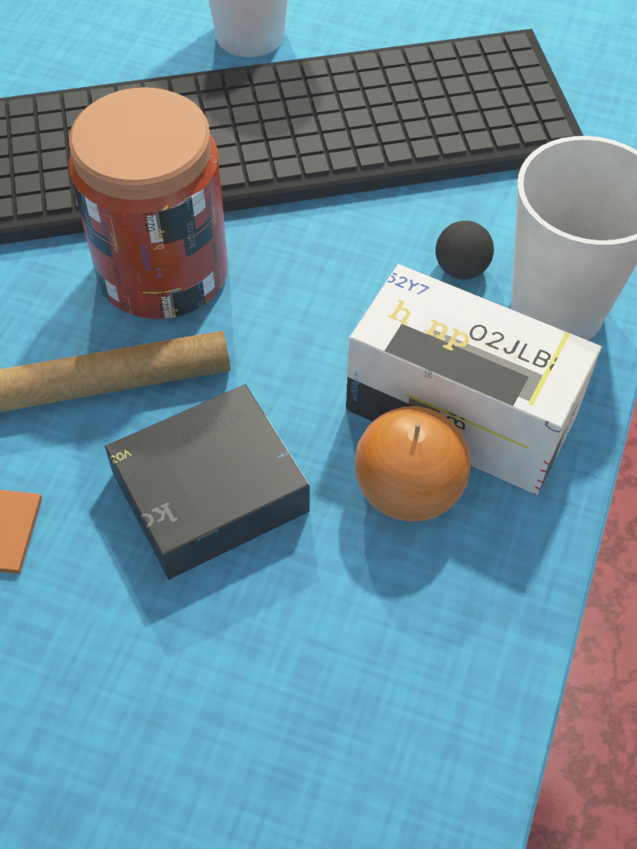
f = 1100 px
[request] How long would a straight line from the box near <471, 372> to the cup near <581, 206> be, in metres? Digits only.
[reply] 0.152
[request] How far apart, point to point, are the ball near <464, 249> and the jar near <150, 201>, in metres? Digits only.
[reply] 0.197
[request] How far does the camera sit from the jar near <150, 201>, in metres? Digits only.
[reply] 0.598
